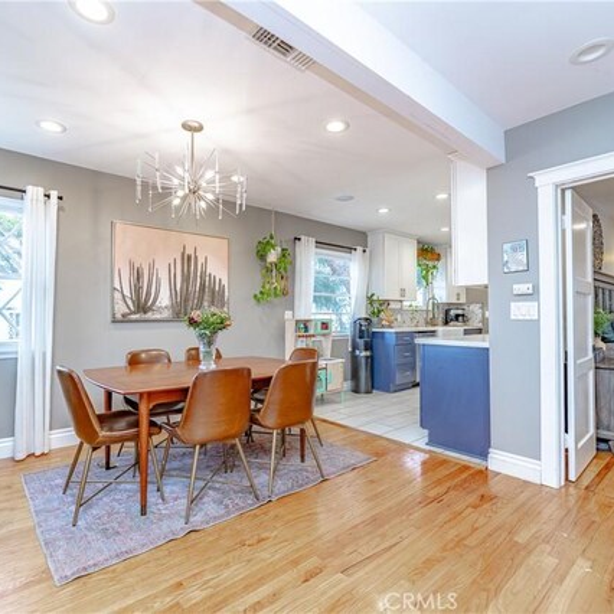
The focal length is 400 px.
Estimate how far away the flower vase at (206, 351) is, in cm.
292.4
